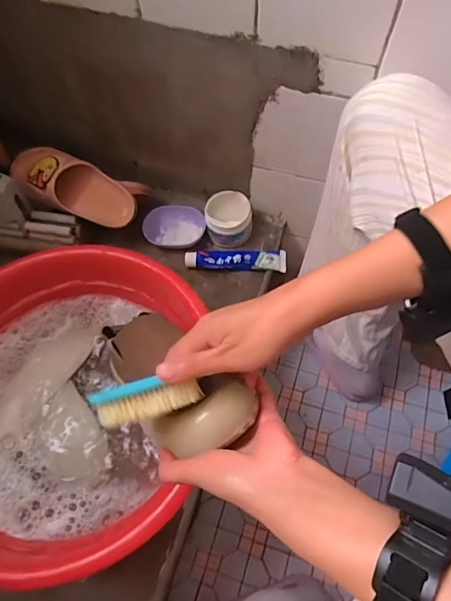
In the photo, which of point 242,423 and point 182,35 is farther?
point 182,35

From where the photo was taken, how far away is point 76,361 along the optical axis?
61.3cm

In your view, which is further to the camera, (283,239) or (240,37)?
(283,239)

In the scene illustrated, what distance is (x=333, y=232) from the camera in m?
0.580

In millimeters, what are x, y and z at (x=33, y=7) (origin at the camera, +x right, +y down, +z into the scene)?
(-252, -385, 572)

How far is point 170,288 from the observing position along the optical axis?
1.914 feet

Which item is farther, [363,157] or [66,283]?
[66,283]

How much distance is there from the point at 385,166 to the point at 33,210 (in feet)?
1.809

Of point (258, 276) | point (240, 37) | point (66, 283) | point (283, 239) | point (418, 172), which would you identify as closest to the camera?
point (418, 172)

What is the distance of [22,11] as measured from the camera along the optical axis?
579 millimetres

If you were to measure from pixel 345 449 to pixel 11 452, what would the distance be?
528 mm

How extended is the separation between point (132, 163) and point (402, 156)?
0.481m

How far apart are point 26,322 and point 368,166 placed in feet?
1.680

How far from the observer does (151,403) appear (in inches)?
14.48

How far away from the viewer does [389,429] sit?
2.528ft

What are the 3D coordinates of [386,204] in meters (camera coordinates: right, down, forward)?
(0.175, -0.104, 0.471)

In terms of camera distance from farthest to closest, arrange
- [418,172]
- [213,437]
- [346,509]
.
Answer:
[418,172], [213,437], [346,509]

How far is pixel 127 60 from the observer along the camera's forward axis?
593 mm

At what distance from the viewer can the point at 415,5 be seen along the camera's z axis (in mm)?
434

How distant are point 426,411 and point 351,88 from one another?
1.851 ft

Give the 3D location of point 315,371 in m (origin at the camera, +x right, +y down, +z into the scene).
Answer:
(0.167, 0.133, 0.810)

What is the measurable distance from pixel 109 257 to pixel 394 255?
15.91 inches

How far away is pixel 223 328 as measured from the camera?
0.365 metres
